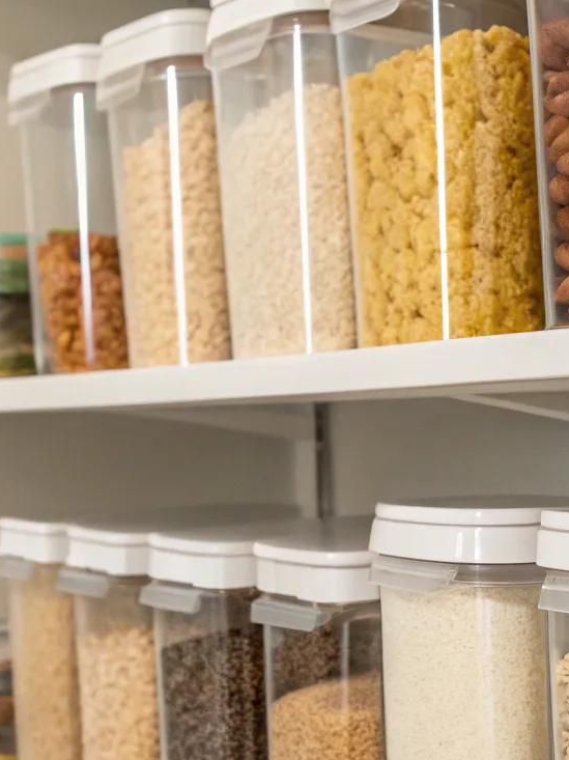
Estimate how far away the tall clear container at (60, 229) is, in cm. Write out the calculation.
Edge pixels: (49, 51), (87, 372)
True size ~ 26.6 cm
Size in pixels = sqrt((87 - 49)**2 + (372 - 51)**2) = 323 px
Focal length ~ 1370 px
Depth = focal length * true size / size in pixels = 1370 * 26.6 / 323 = 112.8 cm
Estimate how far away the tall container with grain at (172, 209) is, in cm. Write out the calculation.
Edge pixels: (149, 15), (174, 365)
True size ~ 26.1 cm
Size in pixels = sqrt((174 - 149)**2 + (365 - 15)**2) = 351 px
Depth = focal length * true size / size in pixels = 1370 * 26.1 / 351 = 101.9 cm
